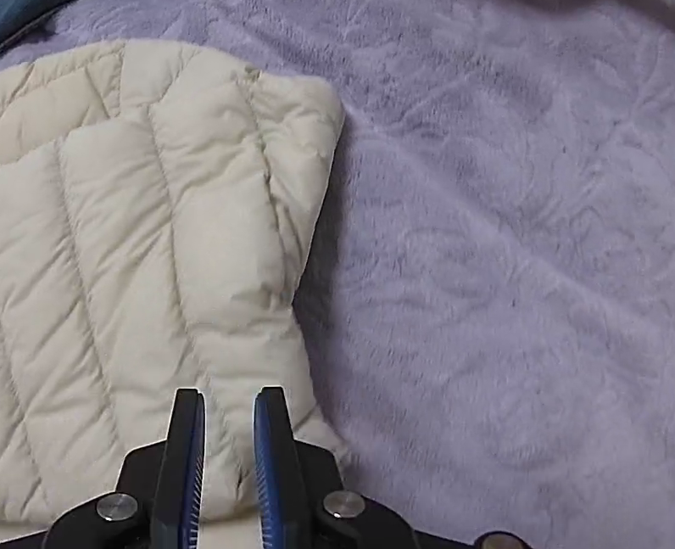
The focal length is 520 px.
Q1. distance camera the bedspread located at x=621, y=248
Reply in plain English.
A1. That's 18.2 cm.

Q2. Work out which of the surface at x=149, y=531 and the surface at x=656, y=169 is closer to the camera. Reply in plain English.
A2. Pretty sure it's the surface at x=149, y=531.

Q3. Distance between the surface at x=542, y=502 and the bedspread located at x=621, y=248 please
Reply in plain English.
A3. Around 9.7 cm.

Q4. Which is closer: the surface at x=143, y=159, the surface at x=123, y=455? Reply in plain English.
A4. It's the surface at x=123, y=455.

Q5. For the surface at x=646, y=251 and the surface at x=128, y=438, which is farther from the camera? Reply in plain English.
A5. The more distant is the surface at x=646, y=251.

